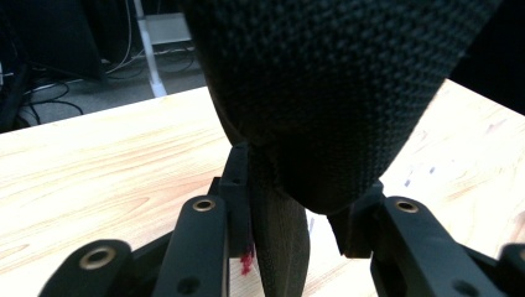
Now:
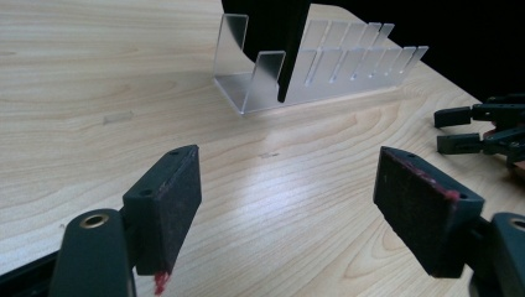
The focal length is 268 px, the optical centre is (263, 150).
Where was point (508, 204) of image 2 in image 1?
out of view
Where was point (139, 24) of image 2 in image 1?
[153, 156]
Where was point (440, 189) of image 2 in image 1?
on the gripper
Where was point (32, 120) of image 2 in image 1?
out of view
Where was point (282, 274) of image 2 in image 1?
out of view
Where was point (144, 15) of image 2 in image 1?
[159, 141]
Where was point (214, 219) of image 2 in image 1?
out of view
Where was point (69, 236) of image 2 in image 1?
on the gripper
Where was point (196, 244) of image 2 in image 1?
out of view
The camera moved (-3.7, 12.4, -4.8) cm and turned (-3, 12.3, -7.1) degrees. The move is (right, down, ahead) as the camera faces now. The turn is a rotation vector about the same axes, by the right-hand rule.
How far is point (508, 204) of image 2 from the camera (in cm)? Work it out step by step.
In image 1: out of view, so can't triangulate
Depth ≈ 28.9 cm
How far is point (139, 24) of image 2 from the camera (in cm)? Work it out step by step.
In image 1: (153, 156)
Lens distortion: small
Corrected for the turn = (153, 156) rotated by (3, -12.3, 7.1) degrees = (79, 123)
Shift in y = 123 - 24 = 99 px
Pixels from centre = 123 - 150 = -27 px
Depth = (focal length · move down - pixels from centre · move ahead) / shift = (268 · 12.4 - (-27) · (-4.8)) / 99 = (3323.2 - 129.6) / 99 = 3193.6 / 99 = 32.3 cm
